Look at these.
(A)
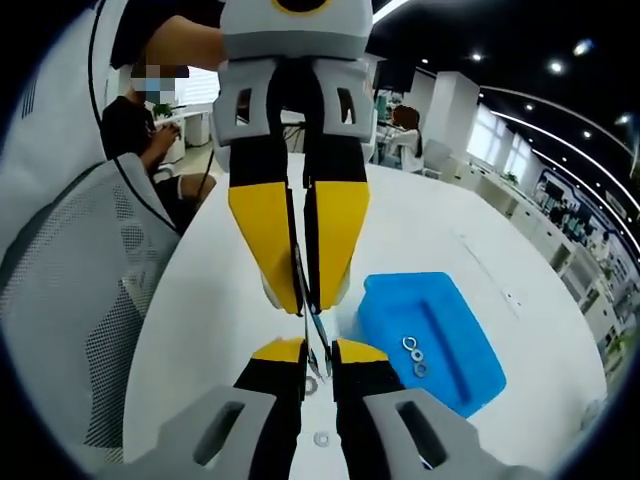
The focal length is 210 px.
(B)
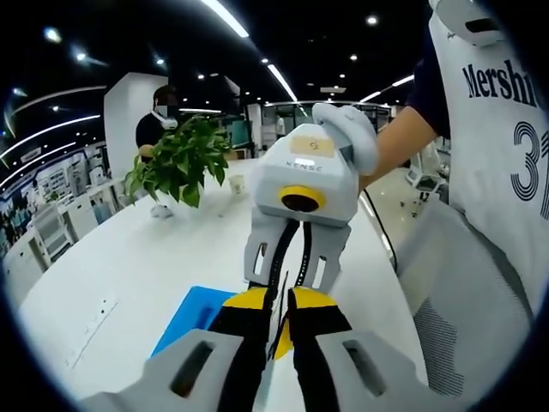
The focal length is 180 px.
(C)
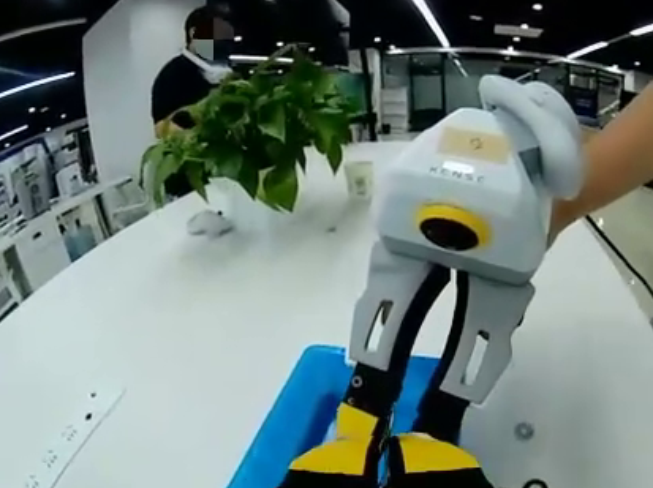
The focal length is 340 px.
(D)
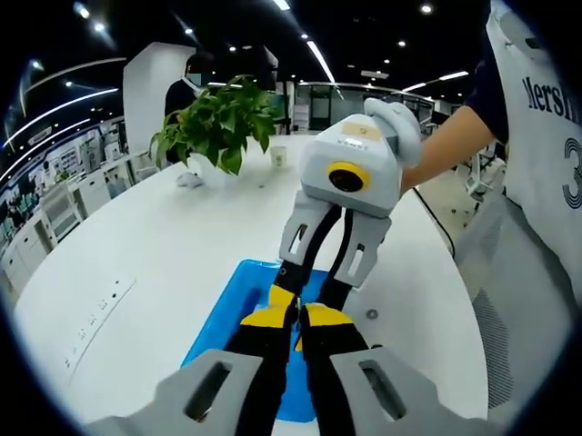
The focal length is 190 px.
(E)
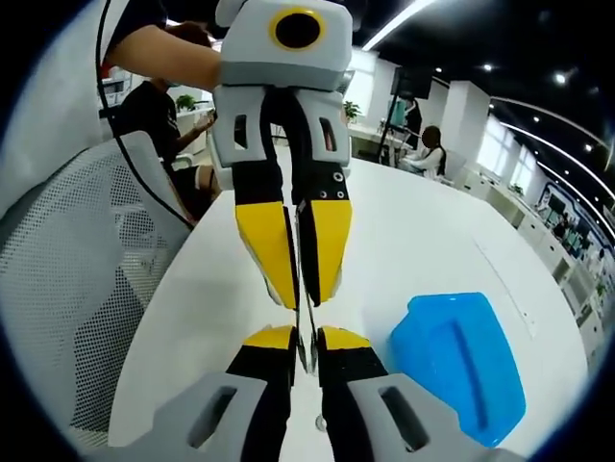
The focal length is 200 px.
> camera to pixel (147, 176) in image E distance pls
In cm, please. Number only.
18
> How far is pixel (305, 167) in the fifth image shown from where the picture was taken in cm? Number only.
9
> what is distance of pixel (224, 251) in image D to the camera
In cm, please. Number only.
33
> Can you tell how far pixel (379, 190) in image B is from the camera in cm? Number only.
274
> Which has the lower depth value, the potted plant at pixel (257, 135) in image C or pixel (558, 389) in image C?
pixel (558, 389) in image C
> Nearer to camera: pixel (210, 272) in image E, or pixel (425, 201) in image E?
pixel (210, 272) in image E
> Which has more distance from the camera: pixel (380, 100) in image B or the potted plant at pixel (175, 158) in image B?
pixel (380, 100) in image B
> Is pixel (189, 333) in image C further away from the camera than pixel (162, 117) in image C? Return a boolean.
false
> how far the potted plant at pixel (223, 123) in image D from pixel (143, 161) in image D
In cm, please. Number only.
271
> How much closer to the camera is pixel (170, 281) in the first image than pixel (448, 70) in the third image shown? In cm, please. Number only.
502
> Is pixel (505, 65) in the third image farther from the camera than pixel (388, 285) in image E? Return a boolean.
true
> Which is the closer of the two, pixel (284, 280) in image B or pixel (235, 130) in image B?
pixel (284, 280) in image B
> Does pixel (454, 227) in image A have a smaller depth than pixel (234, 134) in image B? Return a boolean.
true
